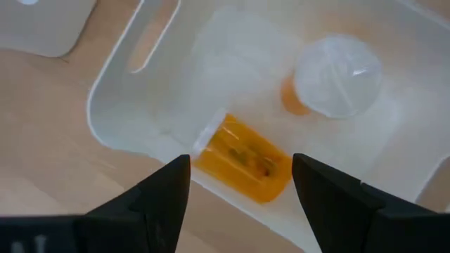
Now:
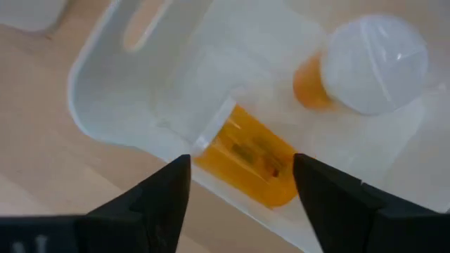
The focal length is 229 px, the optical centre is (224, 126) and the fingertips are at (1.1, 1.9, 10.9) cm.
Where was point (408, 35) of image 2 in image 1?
[362, 53]
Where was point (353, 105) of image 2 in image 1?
[323, 111]
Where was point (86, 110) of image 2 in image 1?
[102, 124]
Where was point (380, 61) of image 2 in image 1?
[341, 75]
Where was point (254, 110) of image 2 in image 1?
[245, 117]
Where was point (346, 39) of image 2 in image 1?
[312, 57]
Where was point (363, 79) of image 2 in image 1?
[327, 90]
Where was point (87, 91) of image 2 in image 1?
[100, 110]
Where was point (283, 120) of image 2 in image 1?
[271, 125]
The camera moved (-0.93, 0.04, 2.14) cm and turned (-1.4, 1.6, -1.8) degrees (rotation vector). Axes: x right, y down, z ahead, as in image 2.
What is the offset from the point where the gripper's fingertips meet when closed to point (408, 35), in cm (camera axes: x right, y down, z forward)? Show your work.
Same point in image 1: (362, 53)
Lens distortion: small
Corrected for the turn = (362, 53) rotated by (1.4, -1.6, 1.8) degrees = (357, 52)
Parallax in x = 357 − 408 = -51 px
Pixels from centre = 357 − 224 = 133 px
Depth = (focal length × move right − pixels from centre × move ahead) / parallax = (229 × (-0.93) − 133 × 2.14) / (-51) = (-212.97 − 284.62) / (-51) = -497.59 / (-51) = 9.8 cm
Right of the camera = (x − centre x) × depth / focal length = (408 − 224) × 9.8 / 229 = 7.9 cm
Down from the camera = (y − centre y) × depth / focal length = (35 − 126) × 9.8 / 229 = -3.9 cm
Offset = (right, down, depth) − fingertips = (7.9, -3.9, 9.8) − (1.1, 1.9, 10.9) = (6.8, -5.8, -1.1) cm
If I closed now, would that point be between the fingertips? no
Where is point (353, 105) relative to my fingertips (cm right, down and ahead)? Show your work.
Same point in image 1: (323, 111)
Lens distortion: small
Corrected for the turn = (323, 111) rotated by (1.4, -1.6, 1.8) degrees = (316, 109)
Parallax in x = 316 − 353 = -37 px
Pixels from centre = 316 − 224 = 92 px
Depth = (focal length × move right − pixels from centre × move ahead) / parallax = (229 × (-0.93) − 92 × 2.14) / (-37) = (-212.97 − 196.88) / (-37) = -409.85 / (-37) = 11.1 cm
Right of the camera = (x − centre x) × depth / focal length = (353 − 224) × 11.1 / 229 = 6.3 cm
Down from the camera = (y − centre y) × depth / focal length = (105 − 126) × 11.1 / 229 = -1.0 cm
Offset = (right, down, depth) − fingertips = (6.3, -1.0, 11.1) − (1.1, 1.9, 10.9) = (5.2, -2.9, 0.2) cm
If I closed now, would that point be between the fingertips? no
